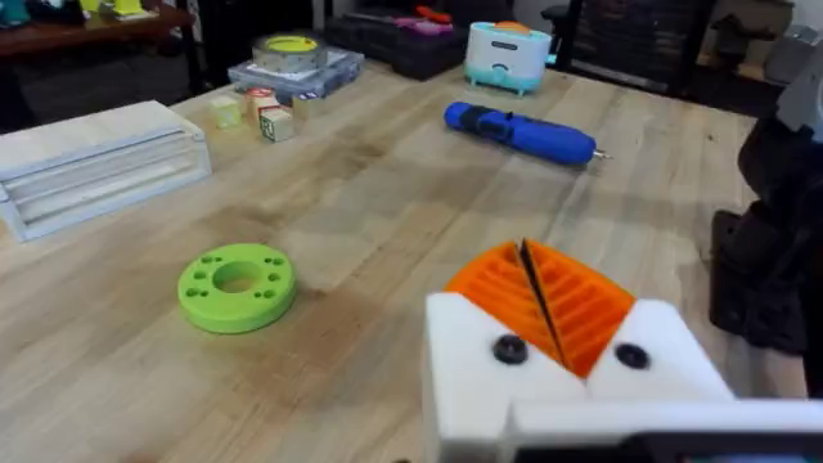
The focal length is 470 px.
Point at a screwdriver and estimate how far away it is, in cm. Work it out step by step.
Pixel: (553, 142)
Edge pixels: (444, 115), (608, 156)
Apparent size = √((608 − 444)² + (156 − 115)²) = 169 px
True size ≈ 23.0 cm
Distance from the camera = focal length × true size ÷ apparent size = 470 × 23.0 ÷ 169 = 64.0 cm
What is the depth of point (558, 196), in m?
0.546
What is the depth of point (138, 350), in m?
0.333
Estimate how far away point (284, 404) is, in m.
0.309
